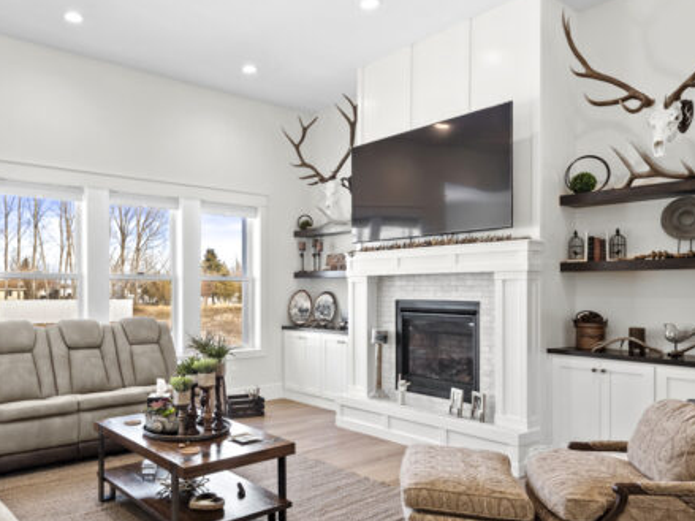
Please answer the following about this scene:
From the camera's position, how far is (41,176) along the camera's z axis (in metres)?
4.58

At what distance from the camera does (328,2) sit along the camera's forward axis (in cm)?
425

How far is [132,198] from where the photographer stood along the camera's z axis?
526 centimetres

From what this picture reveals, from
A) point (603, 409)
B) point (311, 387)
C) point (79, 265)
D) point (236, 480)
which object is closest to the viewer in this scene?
point (236, 480)

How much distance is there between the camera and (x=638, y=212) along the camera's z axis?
4.36 m

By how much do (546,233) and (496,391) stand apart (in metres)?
1.20

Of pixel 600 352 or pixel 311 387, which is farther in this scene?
pixel 311 387

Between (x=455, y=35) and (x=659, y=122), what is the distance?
1662mm

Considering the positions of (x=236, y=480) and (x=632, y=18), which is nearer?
(x=236, y=480)

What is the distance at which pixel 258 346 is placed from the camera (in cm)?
618

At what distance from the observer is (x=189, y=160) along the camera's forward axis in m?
5.64

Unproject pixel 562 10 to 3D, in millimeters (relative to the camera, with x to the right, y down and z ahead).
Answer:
(1511, -1795, 4463)

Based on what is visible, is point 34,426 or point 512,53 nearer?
point 34,426

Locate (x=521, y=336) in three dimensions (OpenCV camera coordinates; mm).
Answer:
(1181, 539, 4162)

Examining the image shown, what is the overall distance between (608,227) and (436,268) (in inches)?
48.5

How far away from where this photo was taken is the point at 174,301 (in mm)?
5614

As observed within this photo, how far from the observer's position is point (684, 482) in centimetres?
234

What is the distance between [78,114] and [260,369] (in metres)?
3.20

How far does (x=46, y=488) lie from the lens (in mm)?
3271

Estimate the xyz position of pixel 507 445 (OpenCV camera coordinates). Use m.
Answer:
(1.08, 1.29, 4.09)

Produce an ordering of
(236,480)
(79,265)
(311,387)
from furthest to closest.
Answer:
(311,387) > (79,265) > (236,480)

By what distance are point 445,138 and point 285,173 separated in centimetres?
240

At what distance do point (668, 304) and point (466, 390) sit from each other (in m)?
1.48
